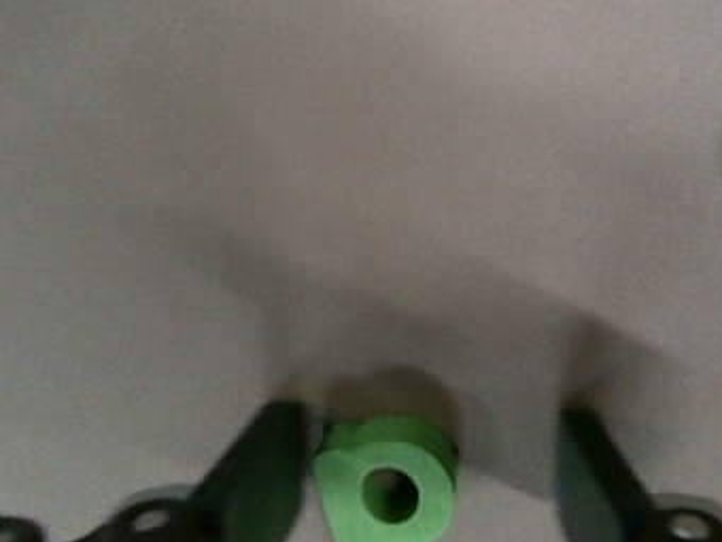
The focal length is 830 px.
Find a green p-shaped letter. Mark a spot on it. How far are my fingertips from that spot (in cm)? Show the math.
Where the fingertips would meet: pixel (430, 473), depth ≈ 16.4 cm
Green p-shaped letter: pixel (383, 470), depth ≈ 15.2 cm
Ahead = object depth - fingertip depth = 15.2 - 16.4 = -1.2 cm
Right of the fingertips ≈ -0.8 cm
Down from the fingertips ≈ -0.5 cm
Total distance = sqrt(ahead^2 + right^2 + down^2) = sqrt((-1.2)^2 + (-0.8)^2 + (-0.5)^2) = 1.5 cm
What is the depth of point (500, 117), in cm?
13.5
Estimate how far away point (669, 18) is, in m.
0.129
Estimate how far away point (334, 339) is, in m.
0.146
